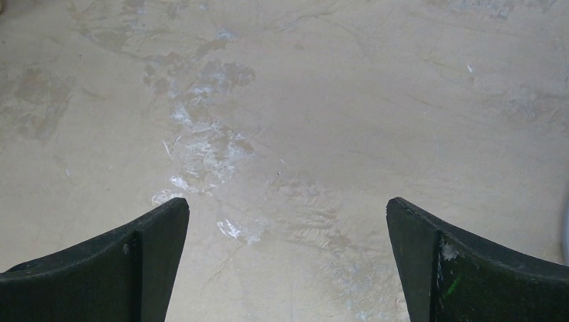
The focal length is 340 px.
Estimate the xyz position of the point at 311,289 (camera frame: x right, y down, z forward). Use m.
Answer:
(0.025, 0.118, 0.302)

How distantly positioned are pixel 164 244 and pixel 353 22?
318mm

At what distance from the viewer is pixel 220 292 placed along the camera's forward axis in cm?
31.2

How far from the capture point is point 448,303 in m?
0.090

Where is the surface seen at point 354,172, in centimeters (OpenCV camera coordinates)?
(6.8, 1.2, 32.1)

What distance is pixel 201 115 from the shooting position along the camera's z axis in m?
0.356

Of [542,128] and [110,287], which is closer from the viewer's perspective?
[110,287]

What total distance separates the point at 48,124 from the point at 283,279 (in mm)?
314

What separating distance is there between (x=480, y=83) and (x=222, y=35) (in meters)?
0.273

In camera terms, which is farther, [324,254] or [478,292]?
[324,254]

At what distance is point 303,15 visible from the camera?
36.7 cm

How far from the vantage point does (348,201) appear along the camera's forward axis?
0.315 m

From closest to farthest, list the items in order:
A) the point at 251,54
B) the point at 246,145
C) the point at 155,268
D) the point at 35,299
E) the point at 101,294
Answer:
the point at 35,299
the point at 101,294
the point at 155,268
the point at 246,145
the point at 251,54

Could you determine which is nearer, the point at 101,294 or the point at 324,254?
the point at 101,294

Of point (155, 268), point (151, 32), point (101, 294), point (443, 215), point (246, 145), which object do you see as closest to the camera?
point (101, 294)

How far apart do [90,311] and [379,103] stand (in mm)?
306

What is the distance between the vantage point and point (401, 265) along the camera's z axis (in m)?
0.129

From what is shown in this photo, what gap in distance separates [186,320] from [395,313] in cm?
19.3

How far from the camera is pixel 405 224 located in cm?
12.4

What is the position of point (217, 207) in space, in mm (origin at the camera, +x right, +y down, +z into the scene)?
(-67, 46, 331)

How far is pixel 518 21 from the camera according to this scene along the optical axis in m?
0.333

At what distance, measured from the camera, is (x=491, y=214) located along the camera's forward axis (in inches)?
11.64

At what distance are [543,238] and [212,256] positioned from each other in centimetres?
30.1
